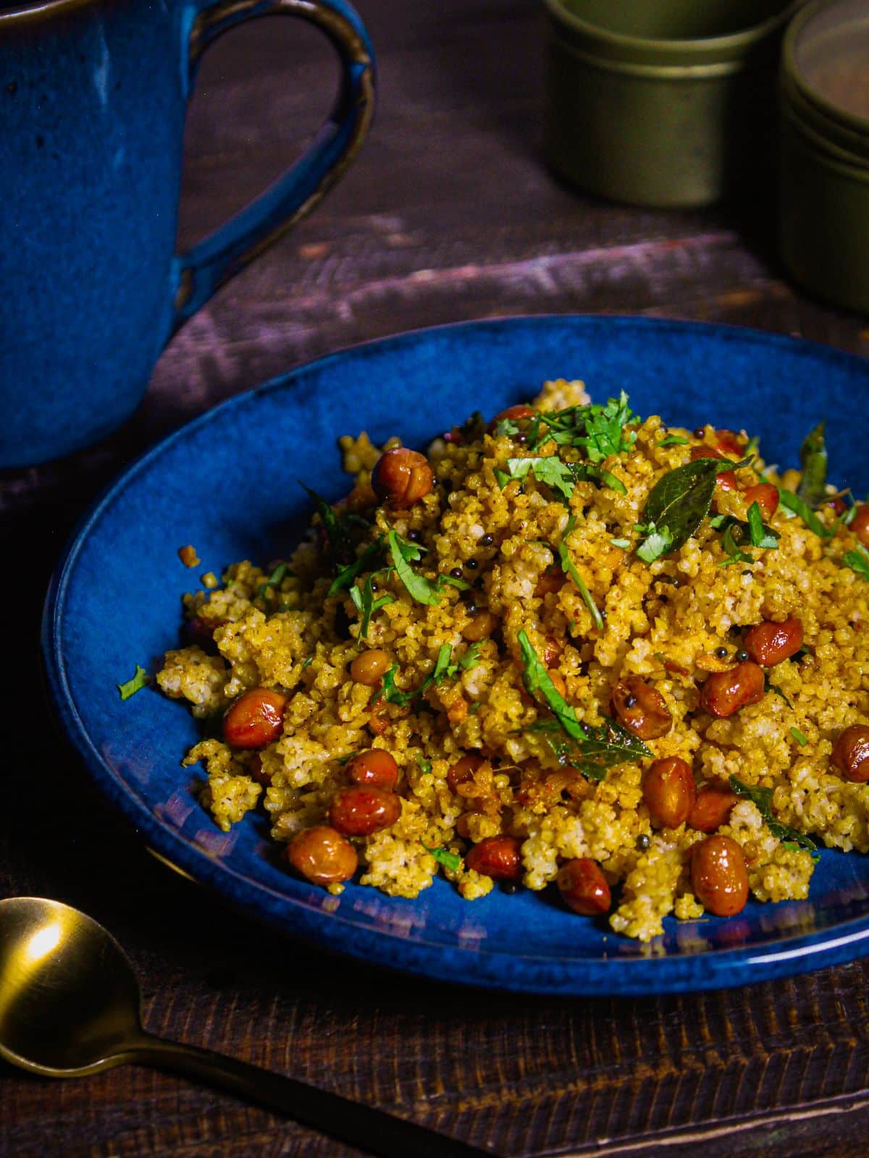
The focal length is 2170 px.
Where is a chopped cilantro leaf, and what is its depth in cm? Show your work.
Position in the image: (577, 577)
Edges: (568, 520), (599, 630)
Apparent span = sqrt((599 - 568)^2 + (630 - 520)^2) = 114 px
Actual span ≈ 2.1 cm
Depth = focal length * actual span / apparent span = 2170 * 2.1 / 114 = 40.0 cm
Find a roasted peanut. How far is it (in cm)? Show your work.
Position in the image: (720, 876)
Edges: (712, 837), (728, 916)
Apparent span = sqrt((728 - 712)^2 + (916 - 837)^2) = 81 px
Actual span ≈ 1.4 cm
Depth = focal length * actual span / apparent span = 2170 * 1.4 / 81 = 37.5 cm
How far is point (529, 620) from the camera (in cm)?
40.0
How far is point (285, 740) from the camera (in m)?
0.399
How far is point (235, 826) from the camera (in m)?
0.395
